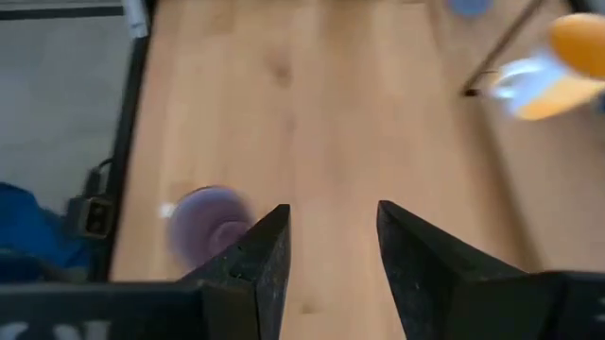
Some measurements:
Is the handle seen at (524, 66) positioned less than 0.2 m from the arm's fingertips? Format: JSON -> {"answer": false}
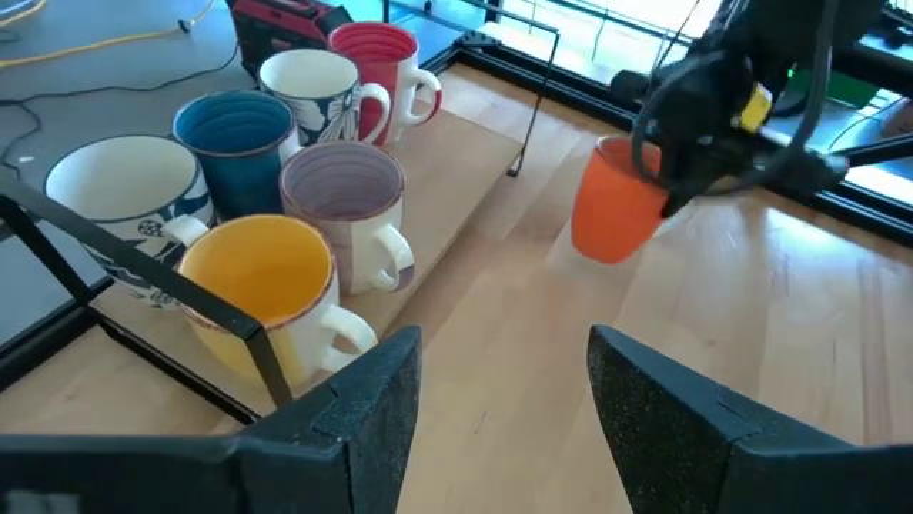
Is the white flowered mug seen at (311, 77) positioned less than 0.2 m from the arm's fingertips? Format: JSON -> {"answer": false}
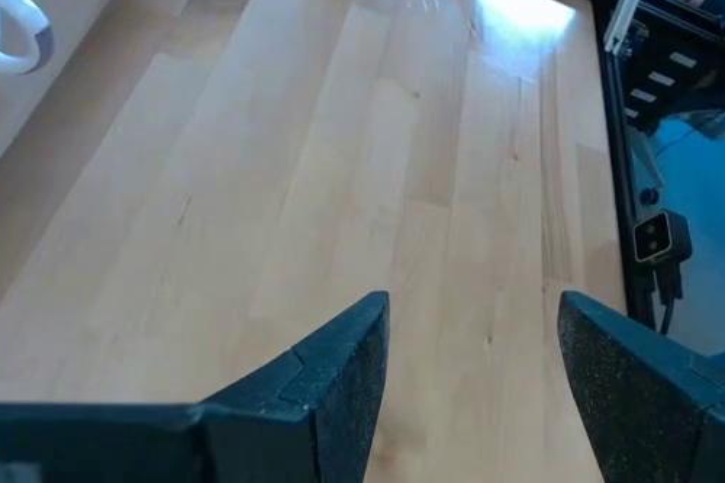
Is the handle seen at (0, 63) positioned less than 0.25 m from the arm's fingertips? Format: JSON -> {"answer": false}
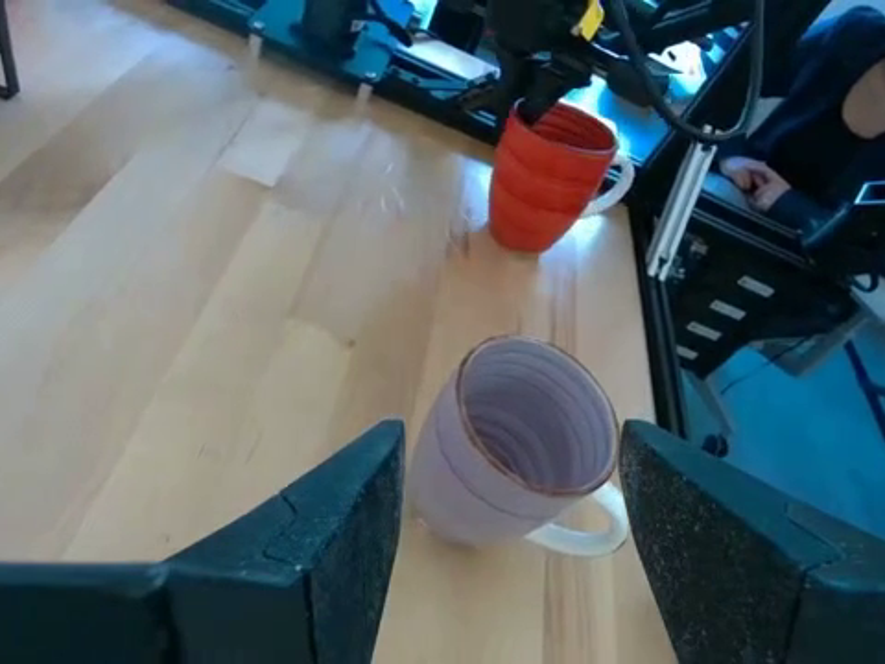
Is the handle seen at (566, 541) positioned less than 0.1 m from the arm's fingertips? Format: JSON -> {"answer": false}
